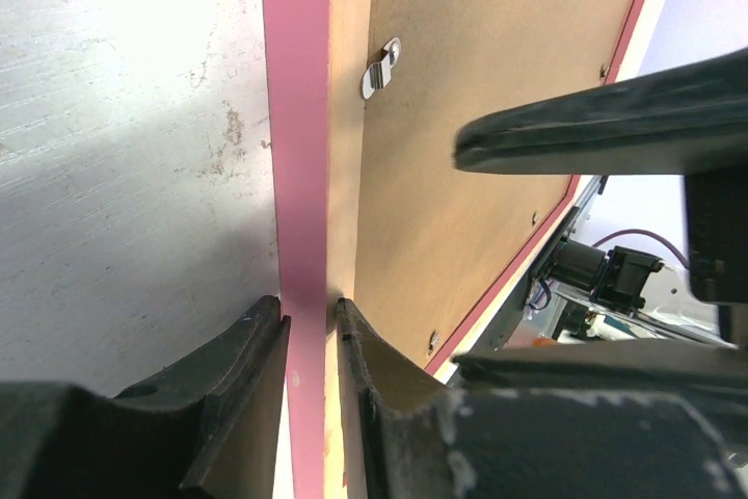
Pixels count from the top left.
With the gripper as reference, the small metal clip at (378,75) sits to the right.
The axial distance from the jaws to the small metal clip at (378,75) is 3.6 cm.
